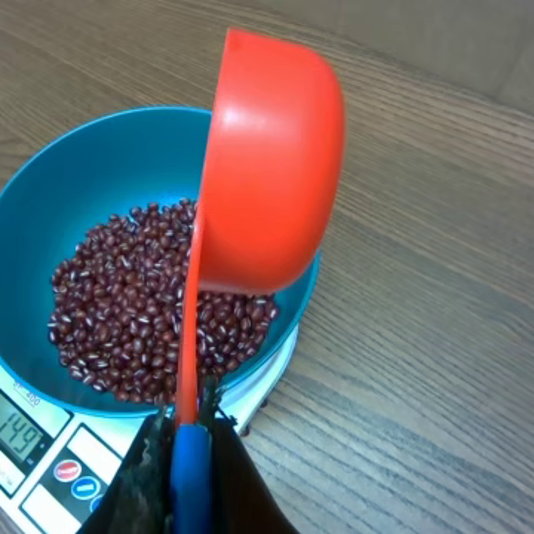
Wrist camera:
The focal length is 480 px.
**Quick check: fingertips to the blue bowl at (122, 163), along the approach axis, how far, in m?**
0.219 m

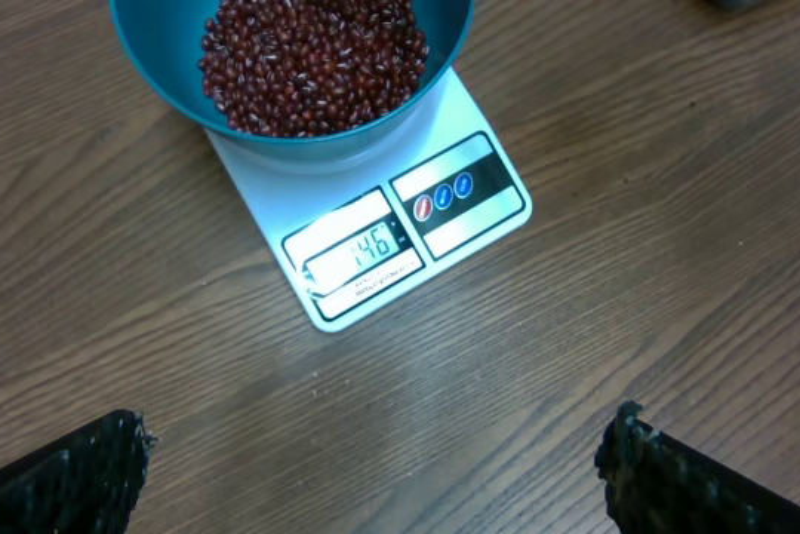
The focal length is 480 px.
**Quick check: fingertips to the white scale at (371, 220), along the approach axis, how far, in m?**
0.200 m

